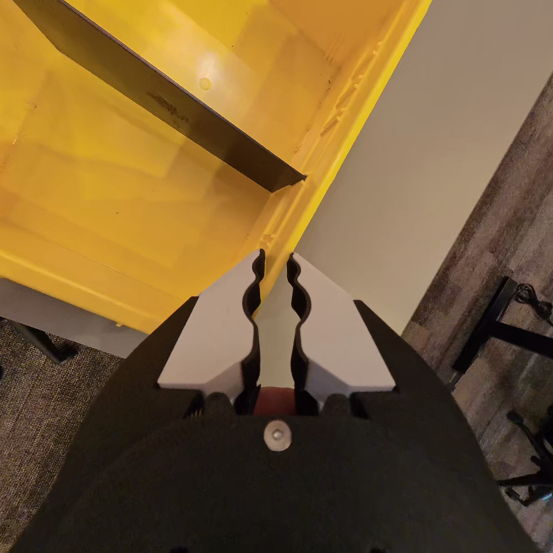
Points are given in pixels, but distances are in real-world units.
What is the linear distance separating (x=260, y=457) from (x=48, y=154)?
25.1cm

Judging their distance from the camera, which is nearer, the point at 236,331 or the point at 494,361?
the point at 236,331

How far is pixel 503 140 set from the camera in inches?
10.63

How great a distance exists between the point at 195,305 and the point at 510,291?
5.515 ft

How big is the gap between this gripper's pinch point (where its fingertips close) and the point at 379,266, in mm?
159

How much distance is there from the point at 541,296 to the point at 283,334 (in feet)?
6.08

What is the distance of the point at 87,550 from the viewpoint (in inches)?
1.41

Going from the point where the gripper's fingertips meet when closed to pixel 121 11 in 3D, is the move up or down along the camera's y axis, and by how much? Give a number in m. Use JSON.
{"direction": "up", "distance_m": 0.181}

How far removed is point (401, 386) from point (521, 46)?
41.6 cm

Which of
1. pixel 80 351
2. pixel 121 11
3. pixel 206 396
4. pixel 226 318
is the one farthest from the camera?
pixel 80 351

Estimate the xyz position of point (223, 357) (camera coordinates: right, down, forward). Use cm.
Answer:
(-1.6, 2.5, 7.0)

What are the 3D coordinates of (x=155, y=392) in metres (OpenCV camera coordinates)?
(-0.032, 0.031, 0.061)

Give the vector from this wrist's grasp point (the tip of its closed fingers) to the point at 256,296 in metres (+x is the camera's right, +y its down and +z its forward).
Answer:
(-0.010, 0.024, -0.047)

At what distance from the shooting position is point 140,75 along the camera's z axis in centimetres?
13.7

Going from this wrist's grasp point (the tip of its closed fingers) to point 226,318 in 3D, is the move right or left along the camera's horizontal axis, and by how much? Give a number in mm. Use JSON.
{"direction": "left", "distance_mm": 19}

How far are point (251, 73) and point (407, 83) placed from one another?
16.0cm

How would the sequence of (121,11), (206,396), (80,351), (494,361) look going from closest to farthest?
1. (206,396)
2. (121,11)
3. (80,351)
4. (494,361)

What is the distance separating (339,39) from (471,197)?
0.22m

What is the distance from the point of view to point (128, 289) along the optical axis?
182mm

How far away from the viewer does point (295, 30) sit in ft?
0.65

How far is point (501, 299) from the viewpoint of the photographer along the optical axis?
1.21 meters

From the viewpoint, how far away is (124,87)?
16.5 cm

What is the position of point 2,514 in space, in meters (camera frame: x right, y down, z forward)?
(-1.018, 0.883, 0.862)

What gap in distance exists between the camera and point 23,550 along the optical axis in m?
0.04

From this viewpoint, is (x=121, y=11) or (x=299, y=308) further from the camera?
(x=121, y=11)

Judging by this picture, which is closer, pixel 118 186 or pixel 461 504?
pixel 461 504

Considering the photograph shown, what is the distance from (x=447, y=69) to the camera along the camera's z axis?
241 millimetres
